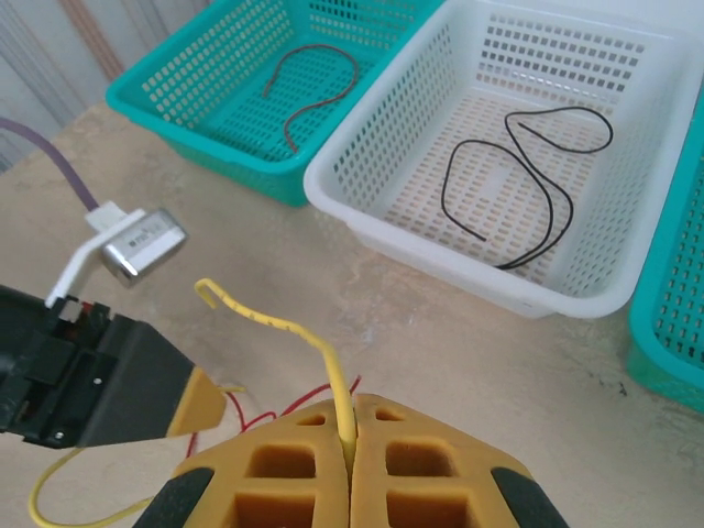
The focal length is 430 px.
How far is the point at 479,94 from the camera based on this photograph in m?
0.55

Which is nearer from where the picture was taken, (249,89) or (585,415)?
(585,415)

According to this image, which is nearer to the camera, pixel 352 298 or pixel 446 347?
pixel 446 347

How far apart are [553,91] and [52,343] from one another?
0.55m

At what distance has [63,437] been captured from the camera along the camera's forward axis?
188 mm

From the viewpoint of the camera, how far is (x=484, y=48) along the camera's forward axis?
523 millimetres

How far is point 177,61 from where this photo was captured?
20.19 inches

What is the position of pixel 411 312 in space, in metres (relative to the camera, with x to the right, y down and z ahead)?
(0.059, 0.049, 0.410)

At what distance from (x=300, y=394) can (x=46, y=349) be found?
0.743 feet

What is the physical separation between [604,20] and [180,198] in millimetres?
505

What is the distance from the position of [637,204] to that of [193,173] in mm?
469

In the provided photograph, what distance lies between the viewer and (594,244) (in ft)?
1.23

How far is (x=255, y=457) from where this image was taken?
6.9 cm

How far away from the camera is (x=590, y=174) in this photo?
46.5cm

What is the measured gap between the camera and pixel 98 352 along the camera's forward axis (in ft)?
0.65

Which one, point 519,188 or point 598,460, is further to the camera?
point 519,188

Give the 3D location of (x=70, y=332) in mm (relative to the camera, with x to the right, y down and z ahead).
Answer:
(-131, 34, 202)
